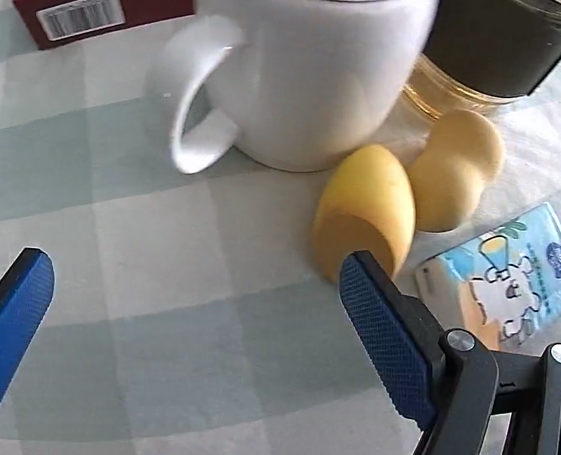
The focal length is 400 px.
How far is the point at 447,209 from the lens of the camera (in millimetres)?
154

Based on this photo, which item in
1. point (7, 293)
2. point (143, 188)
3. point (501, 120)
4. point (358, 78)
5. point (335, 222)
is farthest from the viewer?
point (501, 120)

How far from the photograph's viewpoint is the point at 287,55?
109 mm

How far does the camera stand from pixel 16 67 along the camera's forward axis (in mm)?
183

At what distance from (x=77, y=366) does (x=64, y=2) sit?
0.588 ft

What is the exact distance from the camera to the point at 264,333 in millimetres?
160

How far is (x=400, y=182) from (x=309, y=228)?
0.04 meters

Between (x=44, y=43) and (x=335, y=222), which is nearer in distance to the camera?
(x=335, y=222)

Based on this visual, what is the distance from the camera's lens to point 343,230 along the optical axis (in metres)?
0.15

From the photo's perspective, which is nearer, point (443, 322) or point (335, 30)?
point (335, 30)

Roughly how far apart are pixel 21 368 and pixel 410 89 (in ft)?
0.74

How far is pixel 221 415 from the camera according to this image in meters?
0.15

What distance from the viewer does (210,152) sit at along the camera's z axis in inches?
5.89

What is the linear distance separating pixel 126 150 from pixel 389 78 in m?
0.12

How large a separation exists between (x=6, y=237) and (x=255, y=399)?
0.432 ft

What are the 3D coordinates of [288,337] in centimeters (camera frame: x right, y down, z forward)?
(0.4, 4.5, 16.1)

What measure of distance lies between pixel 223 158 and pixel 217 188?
0.01 m

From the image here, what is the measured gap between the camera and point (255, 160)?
0.18m

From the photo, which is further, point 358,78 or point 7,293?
point 358,78

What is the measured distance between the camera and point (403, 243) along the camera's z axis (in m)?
0.14

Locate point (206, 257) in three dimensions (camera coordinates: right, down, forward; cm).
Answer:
(-3.0, 1.3, 16.7)

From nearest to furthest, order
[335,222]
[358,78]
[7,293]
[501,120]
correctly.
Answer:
[7,293]
[358,78]
[335,222]
[501,120]

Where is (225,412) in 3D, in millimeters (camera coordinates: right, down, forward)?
(-18, 75, 150)
